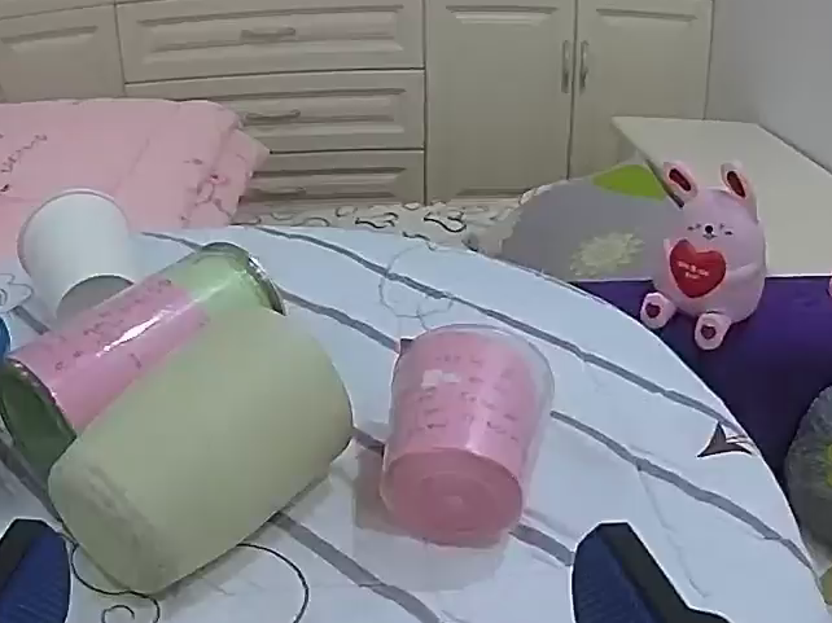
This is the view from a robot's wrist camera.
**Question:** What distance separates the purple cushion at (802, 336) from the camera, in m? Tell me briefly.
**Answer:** The purple cushion at (802, 336) sits 0.683 metres from the camera.

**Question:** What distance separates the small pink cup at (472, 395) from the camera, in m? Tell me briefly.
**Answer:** The small pink cup at (472, 395) sits 0.296 metres from the camera.

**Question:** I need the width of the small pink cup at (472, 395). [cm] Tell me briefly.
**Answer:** Measured across, the small pink cup at (472, 395) comes to 5.6 centimetres.

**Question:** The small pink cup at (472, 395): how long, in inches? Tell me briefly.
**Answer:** Physically, the small pink cup at (472, 395) is about 3.4 inches in length.

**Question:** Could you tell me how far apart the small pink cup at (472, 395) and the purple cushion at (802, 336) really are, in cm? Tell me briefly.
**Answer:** From the small pink cup at (472, 395) to the purple cushion at (802, 336) it is 57.0 centimetres.

